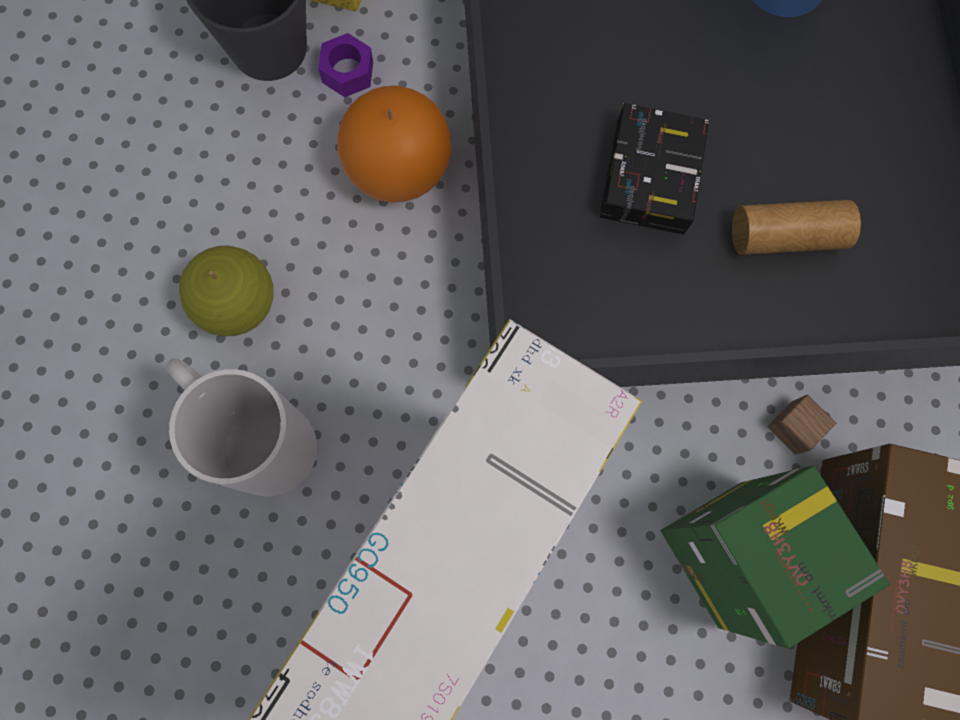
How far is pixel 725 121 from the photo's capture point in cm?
65.7

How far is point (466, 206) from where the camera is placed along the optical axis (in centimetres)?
63.7

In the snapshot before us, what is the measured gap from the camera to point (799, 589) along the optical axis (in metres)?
0.46

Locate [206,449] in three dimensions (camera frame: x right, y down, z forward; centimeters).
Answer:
(-17.8, 5.8, 53.9)

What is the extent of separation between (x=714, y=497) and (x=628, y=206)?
0.22m

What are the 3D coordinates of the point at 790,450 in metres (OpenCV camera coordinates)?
(0.226, 0.066, 0.602)

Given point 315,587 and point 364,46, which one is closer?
point 315,587

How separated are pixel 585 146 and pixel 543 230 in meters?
0.08

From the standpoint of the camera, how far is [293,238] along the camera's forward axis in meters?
0.63

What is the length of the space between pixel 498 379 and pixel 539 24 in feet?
1.52

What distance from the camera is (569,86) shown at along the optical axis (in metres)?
0.66

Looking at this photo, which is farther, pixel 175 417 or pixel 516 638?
pixel 516 638

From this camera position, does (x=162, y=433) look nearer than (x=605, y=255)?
Yes

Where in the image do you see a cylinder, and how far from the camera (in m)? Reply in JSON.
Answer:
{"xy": [796, 227], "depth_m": 0.600}

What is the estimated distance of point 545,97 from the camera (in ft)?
2.15

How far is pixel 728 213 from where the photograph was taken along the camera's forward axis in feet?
2.10

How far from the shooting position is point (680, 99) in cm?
66.0

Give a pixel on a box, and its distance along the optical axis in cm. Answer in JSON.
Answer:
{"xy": [775, 557], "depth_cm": 46.1}

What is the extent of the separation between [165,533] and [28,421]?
12.9cm
